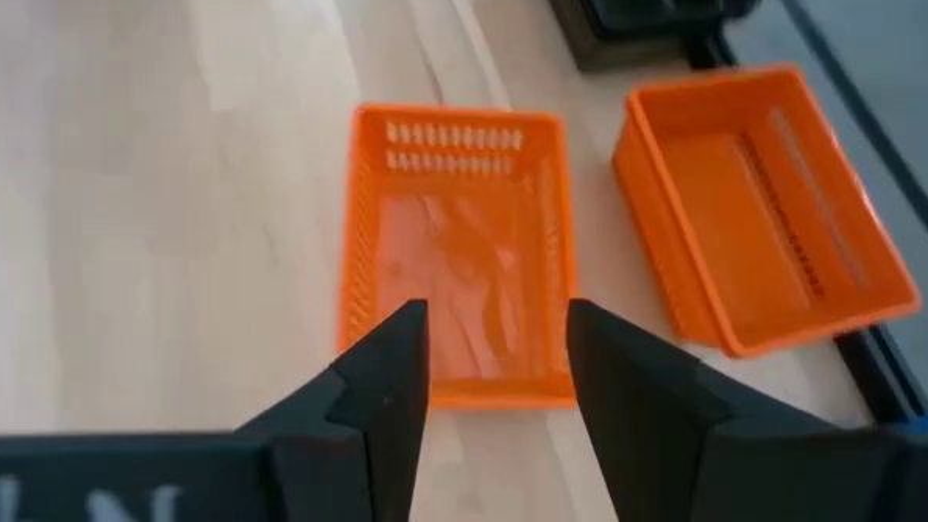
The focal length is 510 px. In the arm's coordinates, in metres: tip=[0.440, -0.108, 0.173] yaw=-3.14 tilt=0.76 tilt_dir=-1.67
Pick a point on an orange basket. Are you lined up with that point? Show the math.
Orange basket: pixel (761, 212)
Going straight down, the gripper lands at: (442, 408)
Error right in the image ≈ 0.217 m
Error up in the image ≈ 0.130 m
Image right, in the arm's axes = (cos(yaw), sin(yaw)) = (cos(-3.14), sin(-3.14)) = (-1.000, -0.002)
Image up, in the arm's axes = (-sin(yaw), cos(yaw)) = (0.002, -1.000)
Move = error right × image right + error up × image up = 0.217 × (-1.000, -0.002) + 0.130 × (0.002, -1.000) = (-0.217, -0.130) m
New position = tip + move = (0.440, -0.108) + (-0.217, -0.130) = (0.223, -0.238) m
Distance to move = √((-0.217)² + (-0.130)²) = 0.253 m
Lined up (within 0.02 m)? 0.253 ≥ 0.02, so no
